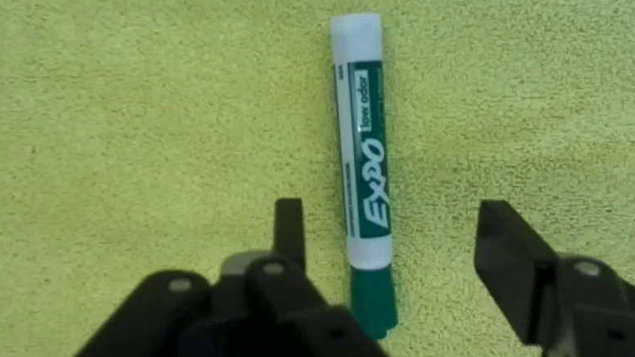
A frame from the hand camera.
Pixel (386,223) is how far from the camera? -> about 224 millimeters
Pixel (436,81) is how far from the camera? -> about 231 millimeters
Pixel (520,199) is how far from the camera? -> about 238 millimeters
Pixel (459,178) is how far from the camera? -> about 236 millimeters
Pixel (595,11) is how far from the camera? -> about 228 millimeters
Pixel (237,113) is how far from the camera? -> about 233 millimeters
